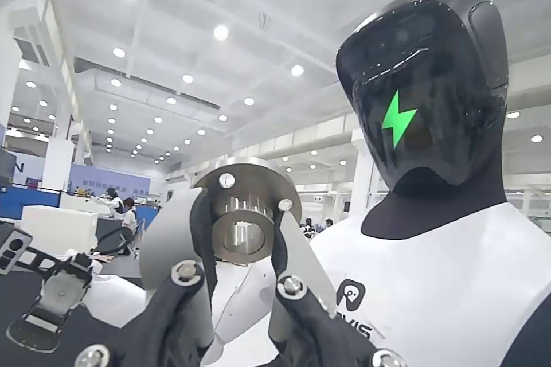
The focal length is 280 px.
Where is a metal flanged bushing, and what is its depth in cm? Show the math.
Location: (247, 190)
Opposite edges: (235, 157), (267, 256)
Size in pixels = sqrt((267 - 235)^2 + (256 - 157)^2) = 104 px
True size: about 5.0 cm
Depth = focal length * true size / size in pixels = 280 * 5.0 / 104 = 13.5 cm
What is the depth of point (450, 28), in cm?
24.5
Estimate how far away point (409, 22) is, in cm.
26.3
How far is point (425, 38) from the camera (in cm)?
26.2
